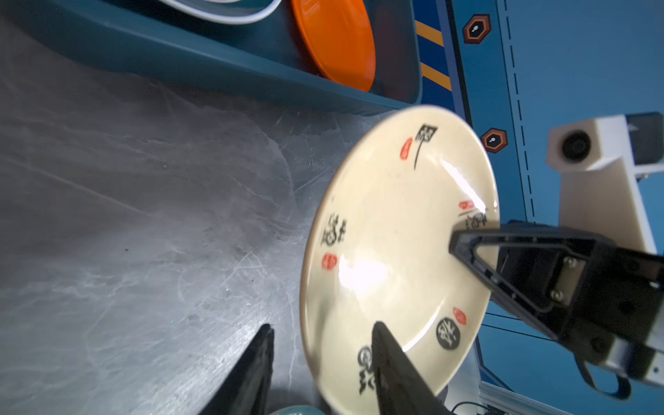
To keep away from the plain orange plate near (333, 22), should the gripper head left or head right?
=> left
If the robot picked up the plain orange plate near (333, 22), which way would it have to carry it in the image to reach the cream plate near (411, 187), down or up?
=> down
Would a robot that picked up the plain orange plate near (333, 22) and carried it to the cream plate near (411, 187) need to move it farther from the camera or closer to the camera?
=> closer
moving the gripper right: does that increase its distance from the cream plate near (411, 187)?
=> no
